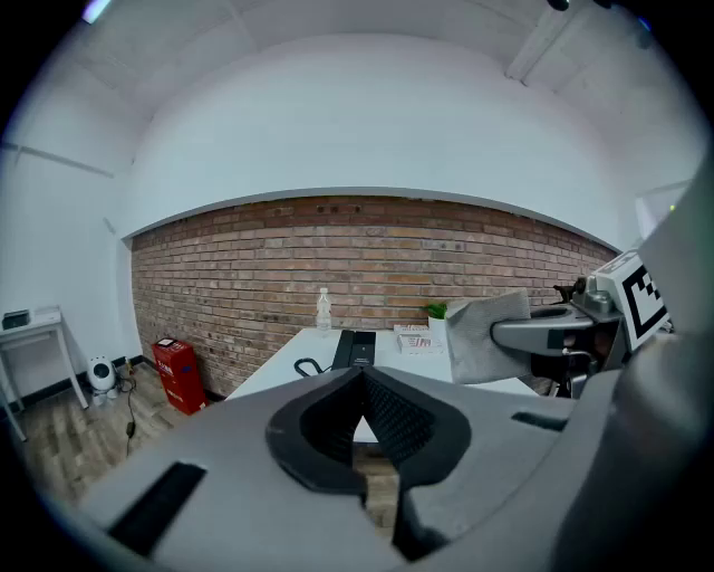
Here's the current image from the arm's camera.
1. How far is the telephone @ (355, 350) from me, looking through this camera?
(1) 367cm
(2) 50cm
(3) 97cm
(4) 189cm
2
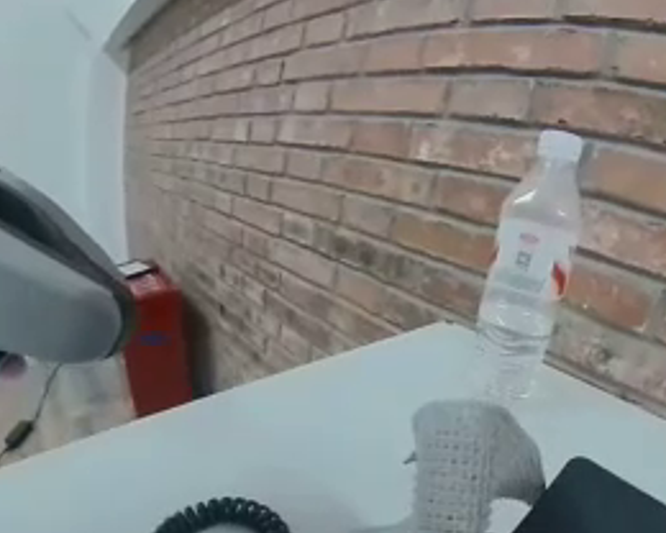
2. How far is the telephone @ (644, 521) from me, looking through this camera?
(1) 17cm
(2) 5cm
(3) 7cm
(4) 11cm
3
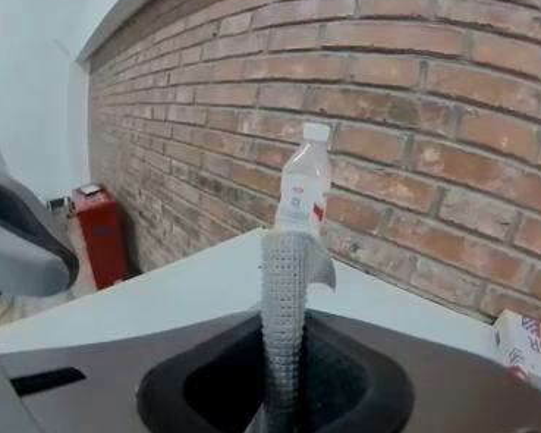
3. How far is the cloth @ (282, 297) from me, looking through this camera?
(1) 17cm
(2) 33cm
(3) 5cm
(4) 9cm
4
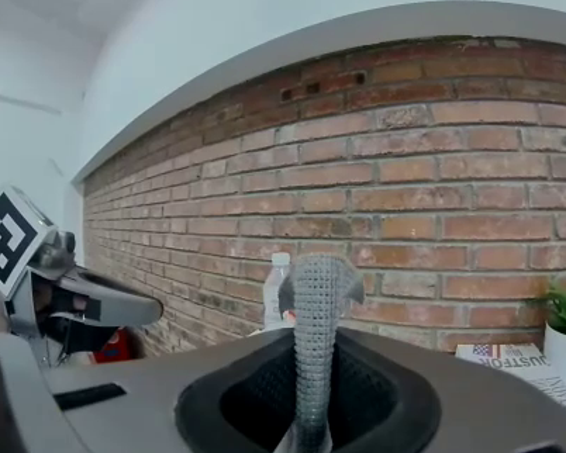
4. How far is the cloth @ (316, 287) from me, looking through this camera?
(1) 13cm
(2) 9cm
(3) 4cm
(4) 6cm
2
